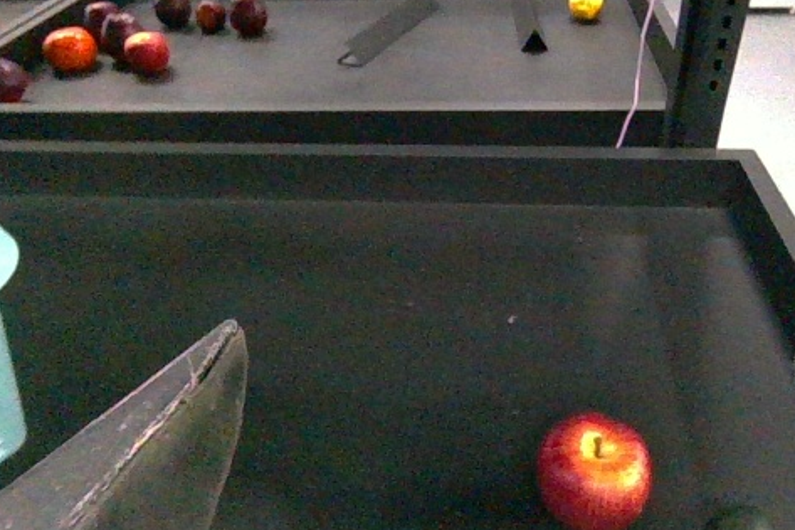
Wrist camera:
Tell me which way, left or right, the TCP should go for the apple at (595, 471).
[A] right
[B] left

A

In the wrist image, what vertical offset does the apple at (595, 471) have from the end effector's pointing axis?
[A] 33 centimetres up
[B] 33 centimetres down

B

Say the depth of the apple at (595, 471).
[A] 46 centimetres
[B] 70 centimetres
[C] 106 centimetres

A

